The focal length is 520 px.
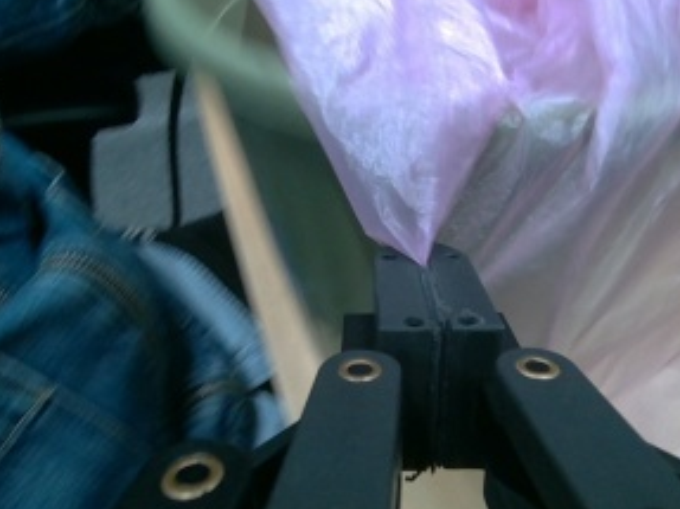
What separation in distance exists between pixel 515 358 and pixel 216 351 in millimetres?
290

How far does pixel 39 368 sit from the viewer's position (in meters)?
0.216

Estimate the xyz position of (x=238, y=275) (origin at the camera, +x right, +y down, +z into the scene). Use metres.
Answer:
(-0.080, 0.017, 0.416)

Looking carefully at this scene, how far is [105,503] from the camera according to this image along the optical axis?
22.3 centimetres

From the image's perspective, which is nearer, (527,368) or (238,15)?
(527,368)

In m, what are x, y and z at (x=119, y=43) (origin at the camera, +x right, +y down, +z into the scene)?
(-0.176, -0.170, 0.421)

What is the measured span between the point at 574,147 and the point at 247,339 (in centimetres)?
29.9

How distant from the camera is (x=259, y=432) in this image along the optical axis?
311mm

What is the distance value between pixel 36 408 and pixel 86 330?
3.5cm

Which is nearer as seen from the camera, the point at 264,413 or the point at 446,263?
the point at 446,263

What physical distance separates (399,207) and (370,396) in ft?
0.161

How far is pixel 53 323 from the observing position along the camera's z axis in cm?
22.1

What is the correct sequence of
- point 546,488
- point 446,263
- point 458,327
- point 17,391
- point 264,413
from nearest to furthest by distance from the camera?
point 546,488
point 458,327
point 446,263
point 17,391
point 264,413

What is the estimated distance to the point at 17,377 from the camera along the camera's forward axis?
0.212 m

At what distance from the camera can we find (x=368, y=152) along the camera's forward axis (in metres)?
0.106

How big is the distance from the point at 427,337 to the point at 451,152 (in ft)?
0.138

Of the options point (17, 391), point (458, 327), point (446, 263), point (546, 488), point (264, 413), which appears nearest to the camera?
point (546, 488)

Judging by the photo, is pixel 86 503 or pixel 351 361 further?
pixel 86 503

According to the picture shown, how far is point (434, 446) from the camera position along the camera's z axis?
3.16 inches

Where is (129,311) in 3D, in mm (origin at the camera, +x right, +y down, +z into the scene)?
(-100, 27, 253)

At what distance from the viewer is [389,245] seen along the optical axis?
109 mm

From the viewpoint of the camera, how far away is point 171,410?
30.5 centimetres

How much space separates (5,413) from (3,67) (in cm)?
30.1
